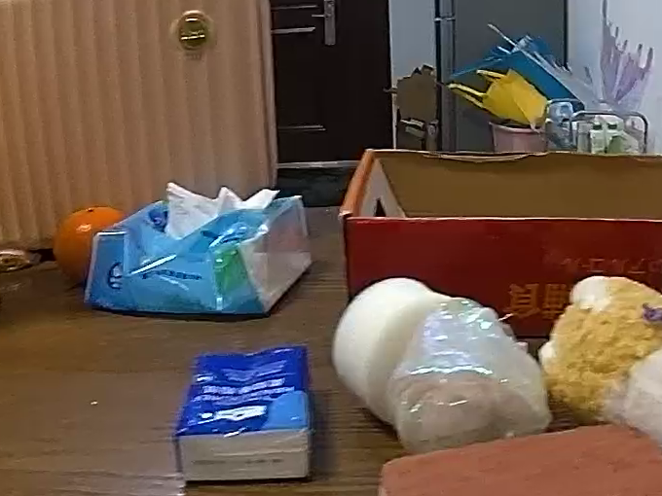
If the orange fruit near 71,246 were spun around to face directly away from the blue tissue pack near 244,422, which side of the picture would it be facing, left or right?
Left.
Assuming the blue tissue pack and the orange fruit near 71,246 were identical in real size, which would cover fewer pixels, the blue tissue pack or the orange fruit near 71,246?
The orange fruit.
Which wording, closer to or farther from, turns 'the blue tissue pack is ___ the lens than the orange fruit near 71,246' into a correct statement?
Closer to.
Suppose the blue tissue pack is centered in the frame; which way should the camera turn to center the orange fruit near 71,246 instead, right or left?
Left.
